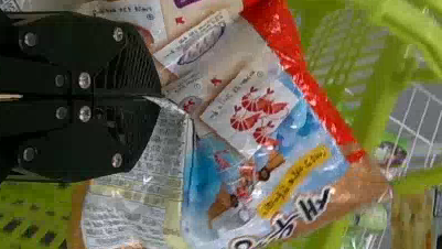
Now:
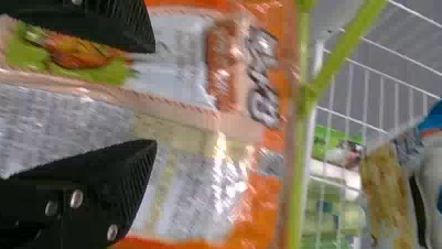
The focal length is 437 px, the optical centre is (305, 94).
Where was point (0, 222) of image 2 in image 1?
on the gripper
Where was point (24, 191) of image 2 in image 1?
on the gripper
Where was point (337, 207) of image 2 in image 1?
[362, 206]
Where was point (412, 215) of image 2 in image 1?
out of view
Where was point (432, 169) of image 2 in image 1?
out of view
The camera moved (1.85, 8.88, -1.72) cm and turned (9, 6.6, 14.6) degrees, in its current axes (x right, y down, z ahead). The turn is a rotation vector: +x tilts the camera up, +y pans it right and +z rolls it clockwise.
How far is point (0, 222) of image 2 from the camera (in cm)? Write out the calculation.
Match in image 1: it moves with the camera, so can't triangulate
Depth ≈ 11.4 cm
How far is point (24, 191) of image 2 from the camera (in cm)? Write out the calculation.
Match in image 1: it moves with the camera, so can't triangulate
Depth ≈ 11.3 cm
